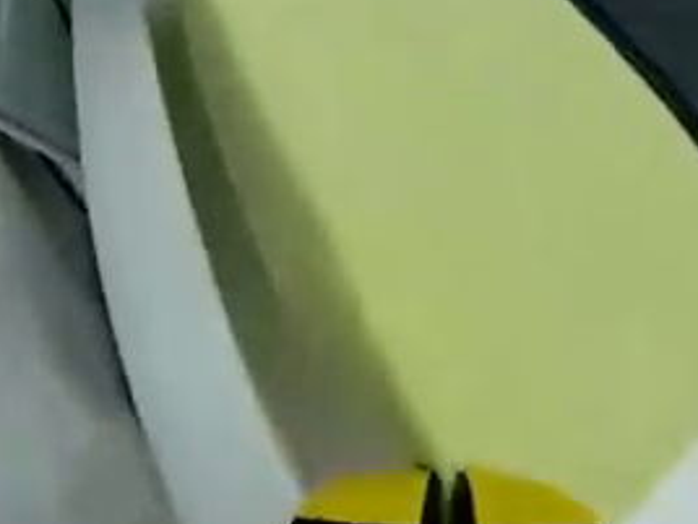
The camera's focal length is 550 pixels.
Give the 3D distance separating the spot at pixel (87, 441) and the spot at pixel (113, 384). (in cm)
around 3.8 cm
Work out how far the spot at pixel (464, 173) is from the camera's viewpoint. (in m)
around 0.201 m
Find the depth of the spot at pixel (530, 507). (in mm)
around 88 mm
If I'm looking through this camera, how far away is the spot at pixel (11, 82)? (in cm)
around 25.0 cm
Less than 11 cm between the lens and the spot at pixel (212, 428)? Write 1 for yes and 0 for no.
0
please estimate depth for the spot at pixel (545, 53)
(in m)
around 0.237 m
